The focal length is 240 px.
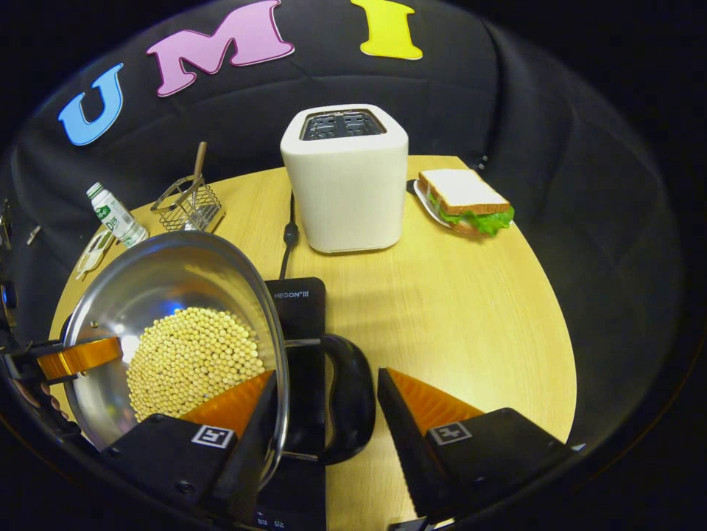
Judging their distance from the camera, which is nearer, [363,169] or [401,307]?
[363,169]

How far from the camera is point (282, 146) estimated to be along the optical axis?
0.19 m

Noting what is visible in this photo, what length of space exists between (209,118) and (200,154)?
0.29 meters

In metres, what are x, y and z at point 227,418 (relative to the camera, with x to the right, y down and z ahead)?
(-0.052, 0.075, 0.070)

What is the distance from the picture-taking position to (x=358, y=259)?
0.30m

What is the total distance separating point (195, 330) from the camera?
183 millimetres

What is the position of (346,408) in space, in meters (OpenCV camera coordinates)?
(-0.001, 0.087, 0.106)

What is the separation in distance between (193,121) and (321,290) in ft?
2.10

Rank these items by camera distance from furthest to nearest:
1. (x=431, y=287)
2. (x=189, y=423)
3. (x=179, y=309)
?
(x=431, y=287), (x=179, y=309), (x=189, y=423)

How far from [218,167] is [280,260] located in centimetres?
50.9

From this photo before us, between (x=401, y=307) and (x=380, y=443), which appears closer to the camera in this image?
(x=380, y=443)

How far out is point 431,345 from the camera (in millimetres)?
220

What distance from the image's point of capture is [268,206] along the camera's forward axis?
0.39 m

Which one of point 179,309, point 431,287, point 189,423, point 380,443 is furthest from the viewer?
point 431,287

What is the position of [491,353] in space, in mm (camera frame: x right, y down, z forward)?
(150, 103, 204)

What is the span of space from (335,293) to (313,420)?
0.16m

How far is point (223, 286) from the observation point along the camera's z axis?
7.01 inches

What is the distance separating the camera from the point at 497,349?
0.21 m

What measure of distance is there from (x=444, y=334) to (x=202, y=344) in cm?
23.9

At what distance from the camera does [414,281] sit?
27.0 centimetres

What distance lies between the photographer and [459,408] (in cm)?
8.4

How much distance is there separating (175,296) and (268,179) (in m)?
0.36

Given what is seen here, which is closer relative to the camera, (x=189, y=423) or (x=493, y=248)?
(x=189, y=423)
